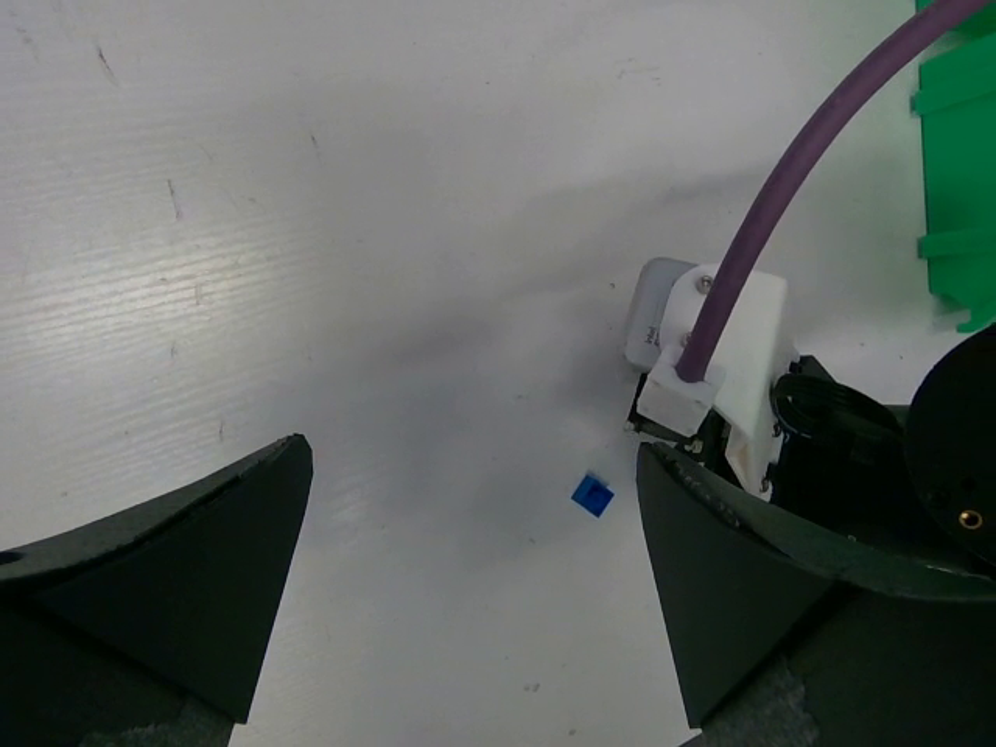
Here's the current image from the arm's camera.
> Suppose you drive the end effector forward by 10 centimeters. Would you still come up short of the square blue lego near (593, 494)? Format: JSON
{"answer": false}
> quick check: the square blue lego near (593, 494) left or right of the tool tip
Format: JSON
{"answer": "right"}
